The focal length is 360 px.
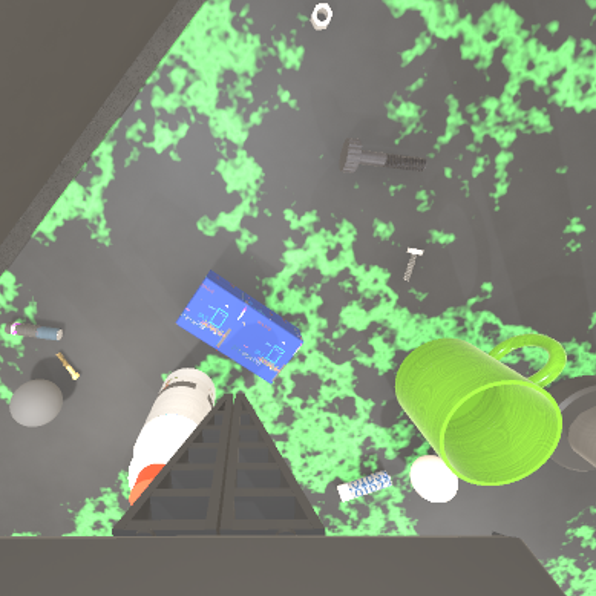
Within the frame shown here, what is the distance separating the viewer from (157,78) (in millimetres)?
255

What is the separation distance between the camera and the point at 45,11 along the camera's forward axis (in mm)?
531

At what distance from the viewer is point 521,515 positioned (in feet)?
1.333

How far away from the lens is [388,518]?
0.386 metres

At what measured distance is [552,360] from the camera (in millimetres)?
285

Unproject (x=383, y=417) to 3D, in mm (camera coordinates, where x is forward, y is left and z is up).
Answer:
(355, -76, -114)

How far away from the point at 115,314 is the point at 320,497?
0.270 metres

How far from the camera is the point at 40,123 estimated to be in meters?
0.706

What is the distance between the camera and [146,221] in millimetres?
278

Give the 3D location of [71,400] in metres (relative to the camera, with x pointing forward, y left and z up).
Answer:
(0.305, 0.214, -0.096)

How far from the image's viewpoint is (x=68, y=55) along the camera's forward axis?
2.110 ft
